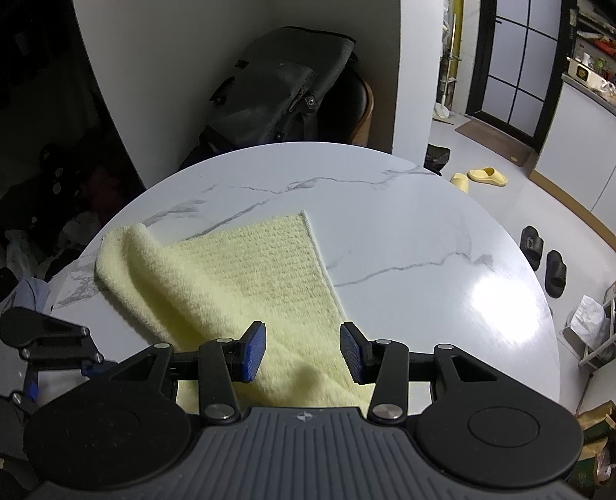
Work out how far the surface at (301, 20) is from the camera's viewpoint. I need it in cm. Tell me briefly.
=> Estimated at 63.8 centimeters.
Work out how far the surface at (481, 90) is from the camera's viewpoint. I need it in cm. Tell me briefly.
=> It's about 163.8 centimeters away.
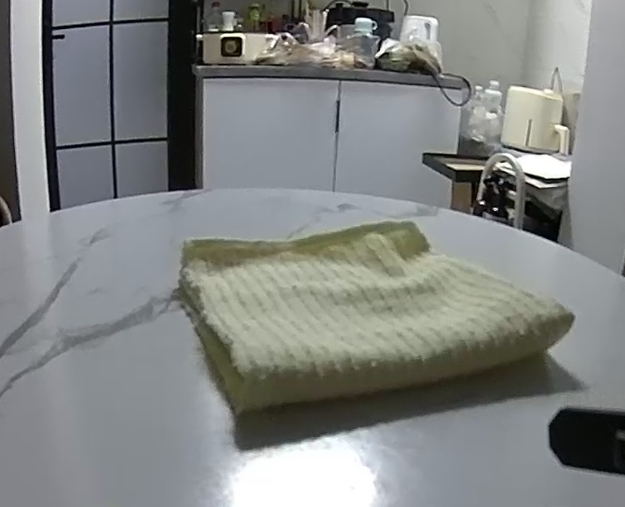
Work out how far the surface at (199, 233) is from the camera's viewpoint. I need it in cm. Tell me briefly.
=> Estimated at 48.5 centimeters.
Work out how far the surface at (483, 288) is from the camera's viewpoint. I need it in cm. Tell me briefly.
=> It's about 33.2 centimeters away.
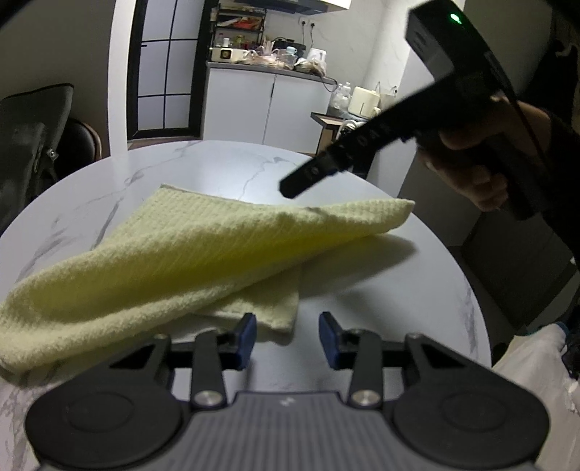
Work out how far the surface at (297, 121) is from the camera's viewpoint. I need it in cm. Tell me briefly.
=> Estimated at 194.7 centimeters.
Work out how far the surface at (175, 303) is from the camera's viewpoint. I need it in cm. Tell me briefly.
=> It's about 16.8 centimeters away.
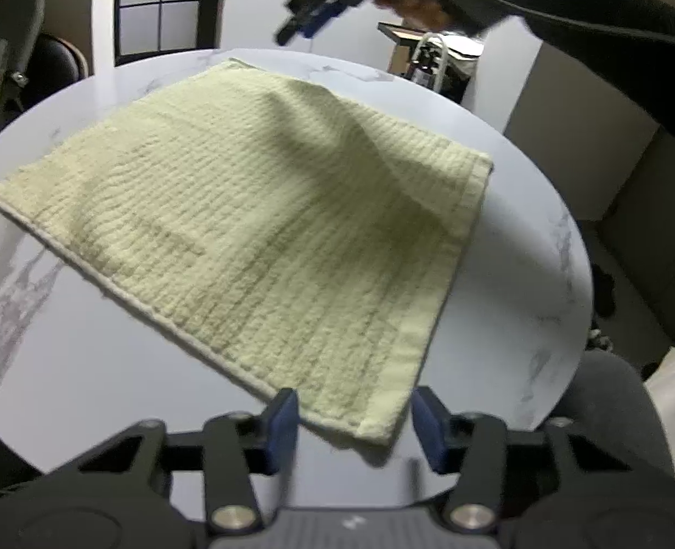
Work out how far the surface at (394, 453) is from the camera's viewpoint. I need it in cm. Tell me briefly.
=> Estimated at 16.3 centimeters.
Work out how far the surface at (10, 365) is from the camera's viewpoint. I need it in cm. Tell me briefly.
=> It's about 14.9 centimeters away.
